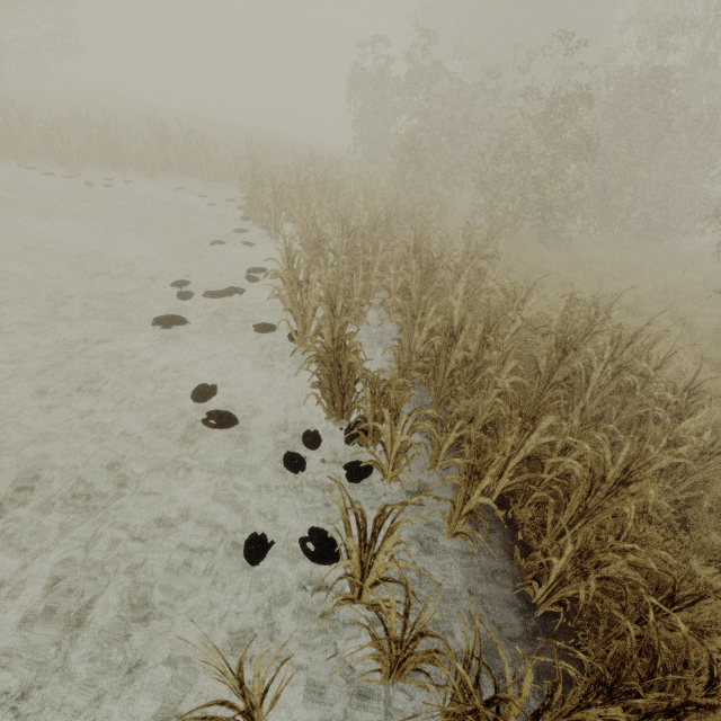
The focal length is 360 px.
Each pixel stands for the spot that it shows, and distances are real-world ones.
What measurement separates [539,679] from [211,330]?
7.03 meters

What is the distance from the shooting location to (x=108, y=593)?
141 inches

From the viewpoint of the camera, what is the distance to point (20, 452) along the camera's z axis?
460 centimetres

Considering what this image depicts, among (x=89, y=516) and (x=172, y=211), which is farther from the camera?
(x=172, y=211)

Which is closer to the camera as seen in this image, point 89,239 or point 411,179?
point 89,239

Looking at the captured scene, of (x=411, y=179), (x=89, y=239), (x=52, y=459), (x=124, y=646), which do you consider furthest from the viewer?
(x=411, y=179)

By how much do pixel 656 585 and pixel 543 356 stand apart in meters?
3.32

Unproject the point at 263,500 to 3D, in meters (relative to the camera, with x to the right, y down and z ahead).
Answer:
(-1.21, 1.75, 4.49)

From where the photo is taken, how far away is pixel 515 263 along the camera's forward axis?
36.1 feet

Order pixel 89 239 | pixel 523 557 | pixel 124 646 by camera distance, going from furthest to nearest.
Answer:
pixel 89 239 > pixel 523 557 > pixel 124 646

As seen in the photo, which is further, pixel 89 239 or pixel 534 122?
pixel 534 122

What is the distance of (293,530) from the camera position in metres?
4.21

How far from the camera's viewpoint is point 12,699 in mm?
2918

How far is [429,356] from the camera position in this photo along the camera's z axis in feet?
19.1

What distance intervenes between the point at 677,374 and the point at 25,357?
11.8 meters

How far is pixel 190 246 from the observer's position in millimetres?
10266

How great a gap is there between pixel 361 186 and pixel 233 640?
13.8 meters

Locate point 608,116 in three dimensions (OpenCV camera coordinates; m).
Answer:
(8.84, -8.68, 12.84)

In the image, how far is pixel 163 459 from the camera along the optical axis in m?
4.82

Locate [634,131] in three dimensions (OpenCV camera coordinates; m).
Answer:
(9.86, -8.24, 12.95)

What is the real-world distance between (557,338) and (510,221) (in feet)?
30.9

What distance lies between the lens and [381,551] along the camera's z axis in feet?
8.61
